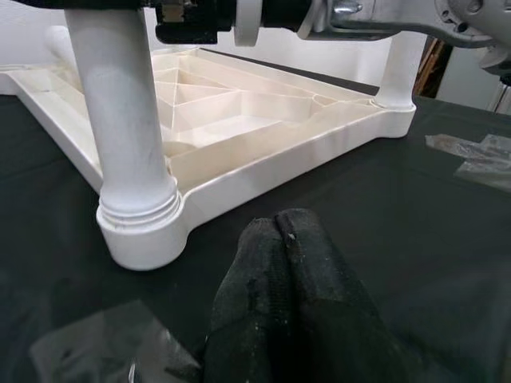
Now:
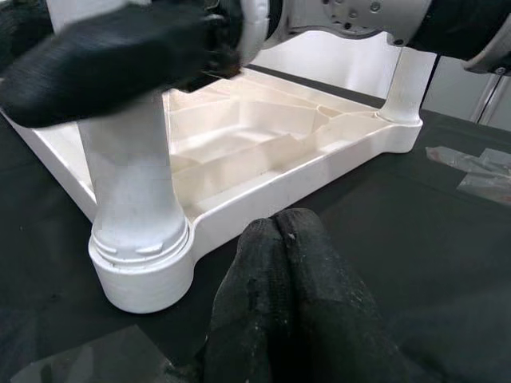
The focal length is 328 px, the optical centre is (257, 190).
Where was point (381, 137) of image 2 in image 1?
[373, 122]
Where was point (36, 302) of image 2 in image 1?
[55, 262]
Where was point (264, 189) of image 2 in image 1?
[252, 168]
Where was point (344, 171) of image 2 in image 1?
[336, 155]
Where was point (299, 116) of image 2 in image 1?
[295, 106]
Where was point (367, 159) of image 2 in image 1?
[361, 145]
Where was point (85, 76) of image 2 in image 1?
moved
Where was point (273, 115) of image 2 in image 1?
[271, 105]
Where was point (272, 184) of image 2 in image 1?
[260, 164]
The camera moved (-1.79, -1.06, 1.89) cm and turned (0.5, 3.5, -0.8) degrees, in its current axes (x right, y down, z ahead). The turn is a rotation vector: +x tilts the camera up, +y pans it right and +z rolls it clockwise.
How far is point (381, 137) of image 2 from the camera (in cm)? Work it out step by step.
Match in image 1: (373, 122)
Lens distortion: small
Without the rotation = (373, 122) rotated by (-0.5, -3.5, 0.8) degrees = (352, 128)
Disparity in x = 352 - 381 = -29 px
Pixels from centre = 352 - 257 = 95 px
Depth = (focal length * move right - pixels from centre * move ahead) / disparity = (328 * (-1.79) - 95 * 1.89) / (-29) = (-587.12 - 179.55) / (-29) = -766.67 / (-29) = 26.4 cm
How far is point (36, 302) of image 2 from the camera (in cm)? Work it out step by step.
Match in image 1: (55, 262)
Lens distortion: small
Without the rotation = (55, 262) rotated by (-0.5, -3.5, 0.8) degrees = (25, 265)
Disparity in y = 265 - 302 = -37 px
Pixels from centre = 265 - 190 = 75 px
Depth = (focal length * move down - pixels from centre * move ahead) / disparity = (328 * (-1.06) - 75 * 1.89) / (-37) = (-347.68 - 141.75) / (-37) = -489.43 / (-37) = 13.2 cm
